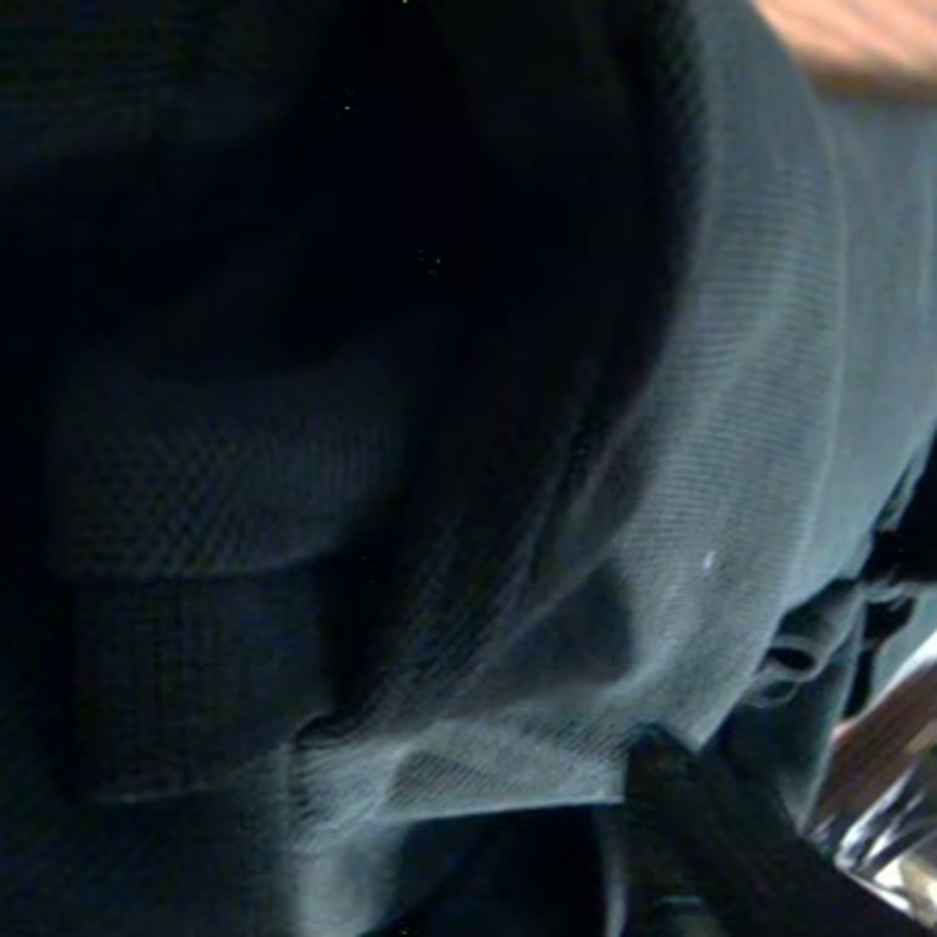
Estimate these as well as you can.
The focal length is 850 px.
Q1. How far are you from the garment located at (180, 597)? Measure from the fingertips.
A. 3.8 cm B. 2.4 cm
A1. A

